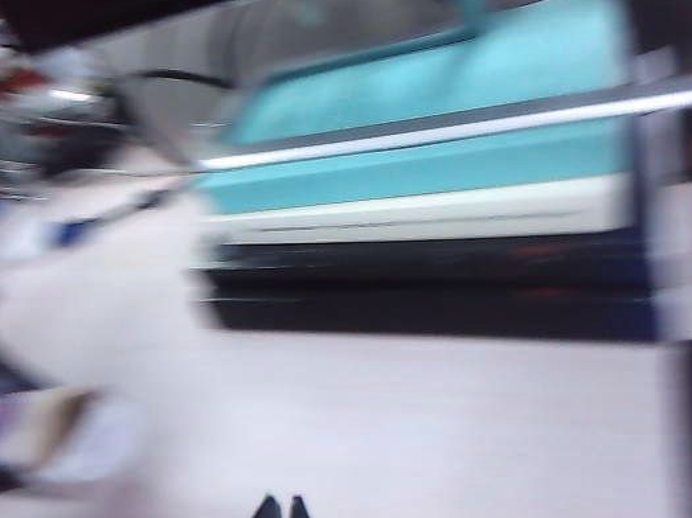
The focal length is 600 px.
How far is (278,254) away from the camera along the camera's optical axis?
385 mm

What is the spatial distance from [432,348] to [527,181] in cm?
10.7

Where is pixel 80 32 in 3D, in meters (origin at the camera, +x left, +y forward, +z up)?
(0.178, 0.408, 0.152)

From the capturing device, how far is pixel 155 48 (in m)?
0.60

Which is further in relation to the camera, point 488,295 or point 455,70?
point 455,70

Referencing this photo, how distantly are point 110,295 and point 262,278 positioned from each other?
7.55 inches

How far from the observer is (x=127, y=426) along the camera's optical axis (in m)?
0.29

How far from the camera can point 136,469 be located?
0.35 metres

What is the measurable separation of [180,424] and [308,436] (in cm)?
9.0

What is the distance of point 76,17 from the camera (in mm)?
402

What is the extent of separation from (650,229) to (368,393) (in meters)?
0.17

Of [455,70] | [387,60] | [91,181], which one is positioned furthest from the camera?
[91,181]

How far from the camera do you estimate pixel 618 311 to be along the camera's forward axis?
11.69 inches

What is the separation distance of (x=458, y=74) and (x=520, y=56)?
38mm

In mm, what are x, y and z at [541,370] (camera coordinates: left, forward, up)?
(-101, 311, -58)

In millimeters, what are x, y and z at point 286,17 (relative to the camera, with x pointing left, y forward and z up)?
(50, 513, 203)

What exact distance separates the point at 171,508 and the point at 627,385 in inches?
9.60

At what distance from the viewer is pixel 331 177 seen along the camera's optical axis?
0.35 m

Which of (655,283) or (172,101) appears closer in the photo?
(655,283)

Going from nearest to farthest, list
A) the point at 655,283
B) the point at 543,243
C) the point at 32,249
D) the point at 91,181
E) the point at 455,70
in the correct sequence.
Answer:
the point at 655,283 < the point at 543,243 < the point at 455,70 < the point at 32,249 < the point at 91,181

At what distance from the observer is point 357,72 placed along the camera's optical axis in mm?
432

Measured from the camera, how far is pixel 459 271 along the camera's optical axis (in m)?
0.33
